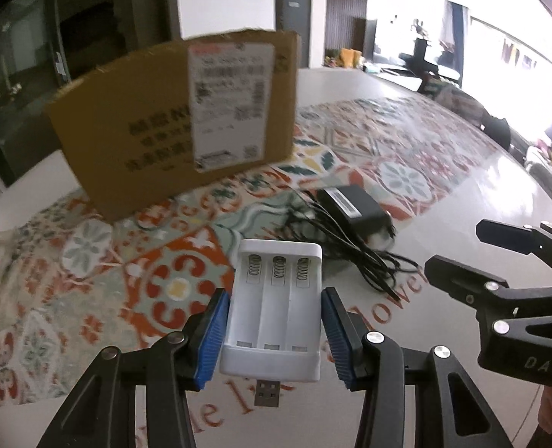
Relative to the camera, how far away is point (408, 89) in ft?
1.96

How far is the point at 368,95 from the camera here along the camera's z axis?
0.49m

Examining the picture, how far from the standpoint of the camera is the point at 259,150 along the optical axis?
0.815 ft

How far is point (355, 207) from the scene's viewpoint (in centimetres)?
18.0

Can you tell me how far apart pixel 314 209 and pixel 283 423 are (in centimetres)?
16.0

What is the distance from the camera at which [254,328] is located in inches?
4.14

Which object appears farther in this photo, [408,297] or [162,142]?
[162,142]

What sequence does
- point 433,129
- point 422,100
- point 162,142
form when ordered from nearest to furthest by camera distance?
point 162,142 < point 433,129 < point 422,100

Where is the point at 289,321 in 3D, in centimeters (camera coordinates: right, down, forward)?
(0.7, 4.7, 10.7)

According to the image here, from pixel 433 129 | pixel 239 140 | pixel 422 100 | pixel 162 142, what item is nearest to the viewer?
pixel 162 142

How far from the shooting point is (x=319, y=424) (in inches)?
4.13

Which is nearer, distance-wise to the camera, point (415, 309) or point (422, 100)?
point (415, 309)

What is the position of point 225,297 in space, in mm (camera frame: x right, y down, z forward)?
(-25, 36, 111)

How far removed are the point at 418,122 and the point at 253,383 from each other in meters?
0.53

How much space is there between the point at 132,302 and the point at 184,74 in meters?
0.19

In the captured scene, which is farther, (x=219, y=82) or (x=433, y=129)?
(x=433, y=129)

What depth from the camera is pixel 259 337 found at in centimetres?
10.2

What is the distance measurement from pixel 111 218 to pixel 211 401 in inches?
8.08

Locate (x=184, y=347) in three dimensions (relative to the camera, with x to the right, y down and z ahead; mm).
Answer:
(-32, 43, 69)

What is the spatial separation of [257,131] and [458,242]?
24.5 centimetres

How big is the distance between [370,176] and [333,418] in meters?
0.25

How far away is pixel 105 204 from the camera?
0.19 metres

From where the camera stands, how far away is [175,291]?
16.7cm
